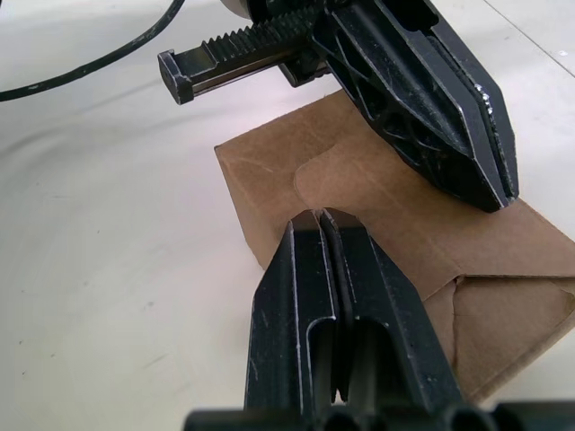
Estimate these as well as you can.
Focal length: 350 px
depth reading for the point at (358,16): 9.7 centimetres
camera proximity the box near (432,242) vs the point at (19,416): The box near (432,242)
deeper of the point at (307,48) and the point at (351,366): The point at (307,48)
